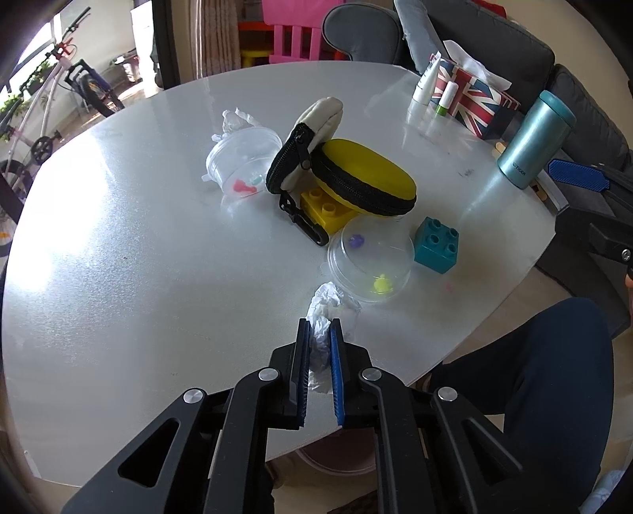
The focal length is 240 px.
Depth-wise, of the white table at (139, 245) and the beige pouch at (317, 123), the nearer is the beige pouch.
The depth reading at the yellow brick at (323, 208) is 15.9 cm.
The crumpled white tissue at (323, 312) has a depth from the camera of 11.7 cm.
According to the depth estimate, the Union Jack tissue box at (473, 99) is 27.0 cm from the camera.
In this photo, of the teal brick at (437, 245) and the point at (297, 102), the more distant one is the point at (297, 102).
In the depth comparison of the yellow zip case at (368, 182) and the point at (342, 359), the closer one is the point at (342, 359).
